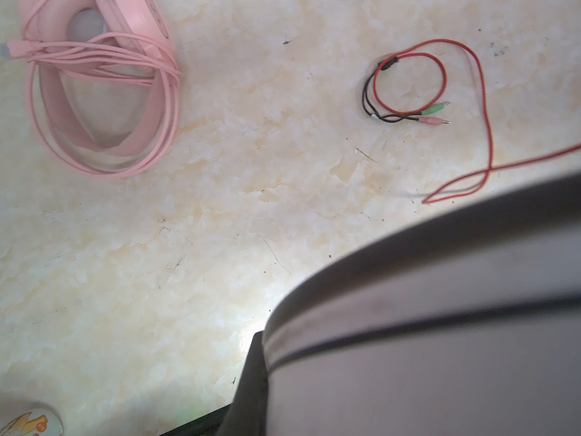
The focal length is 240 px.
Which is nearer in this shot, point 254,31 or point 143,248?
point 143,248

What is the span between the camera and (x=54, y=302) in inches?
11.74

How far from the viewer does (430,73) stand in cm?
37.1

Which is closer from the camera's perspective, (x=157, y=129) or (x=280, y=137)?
(x=157, y=129)

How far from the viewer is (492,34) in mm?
386

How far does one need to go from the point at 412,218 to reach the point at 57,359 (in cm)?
50.3

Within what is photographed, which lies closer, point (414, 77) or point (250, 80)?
point (250, 80)

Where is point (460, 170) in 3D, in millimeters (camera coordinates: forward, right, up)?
(371, 244, 66)

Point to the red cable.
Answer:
(487, 125)

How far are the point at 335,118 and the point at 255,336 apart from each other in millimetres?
323

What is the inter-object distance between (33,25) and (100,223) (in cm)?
21.3

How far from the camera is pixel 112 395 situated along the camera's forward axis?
30.4 cm

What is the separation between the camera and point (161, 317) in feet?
1.03

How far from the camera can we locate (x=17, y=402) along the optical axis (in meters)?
0.29

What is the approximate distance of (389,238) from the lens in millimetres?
66

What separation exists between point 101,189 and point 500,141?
0.57m

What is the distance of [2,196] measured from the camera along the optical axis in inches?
11.56

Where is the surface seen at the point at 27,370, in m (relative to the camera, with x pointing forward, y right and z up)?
(0.292, -0.333, -0.180)
